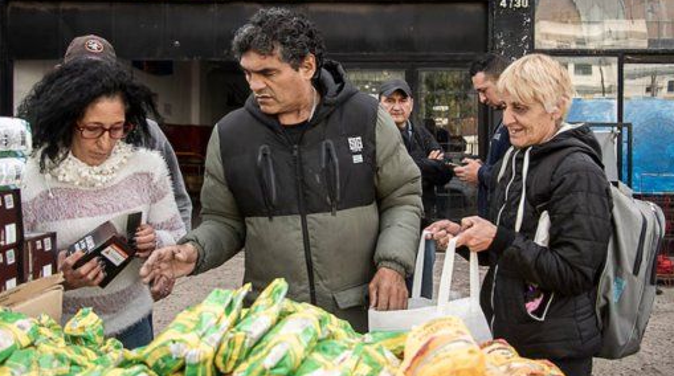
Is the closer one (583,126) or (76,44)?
(583,126)

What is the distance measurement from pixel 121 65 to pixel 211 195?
0.73 meters

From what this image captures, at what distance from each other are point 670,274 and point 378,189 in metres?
6.82

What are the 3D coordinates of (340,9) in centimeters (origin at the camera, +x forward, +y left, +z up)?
(990, -5, 230)

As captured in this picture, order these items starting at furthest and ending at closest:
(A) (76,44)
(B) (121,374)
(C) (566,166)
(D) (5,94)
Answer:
(D) (5,94) → (A) (76,44) → (C) (566,166) → (B) (121,374)

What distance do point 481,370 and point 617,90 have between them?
9087mm

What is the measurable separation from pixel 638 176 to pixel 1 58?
8432 mm

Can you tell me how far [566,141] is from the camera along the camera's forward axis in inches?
113

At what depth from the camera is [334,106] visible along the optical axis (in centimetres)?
300

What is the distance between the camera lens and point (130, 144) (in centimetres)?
320

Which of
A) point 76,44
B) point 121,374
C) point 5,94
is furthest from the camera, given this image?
point 5,94

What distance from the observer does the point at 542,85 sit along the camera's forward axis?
287 centimetres

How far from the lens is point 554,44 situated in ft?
33.1

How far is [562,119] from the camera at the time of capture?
300 cm

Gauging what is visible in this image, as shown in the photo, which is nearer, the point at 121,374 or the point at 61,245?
the point at 121,374

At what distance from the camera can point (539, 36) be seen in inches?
397

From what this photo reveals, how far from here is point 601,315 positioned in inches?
117

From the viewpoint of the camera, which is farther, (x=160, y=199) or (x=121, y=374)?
(x=160, y=199)

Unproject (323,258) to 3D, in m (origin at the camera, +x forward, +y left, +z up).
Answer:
(2.92, 0.05, -0.27)

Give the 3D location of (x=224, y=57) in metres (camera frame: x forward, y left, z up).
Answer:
(9.92, 1.46, 1.70)

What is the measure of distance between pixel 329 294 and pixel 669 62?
343 inches

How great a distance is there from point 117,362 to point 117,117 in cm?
129

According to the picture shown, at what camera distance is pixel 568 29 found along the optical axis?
1009cm
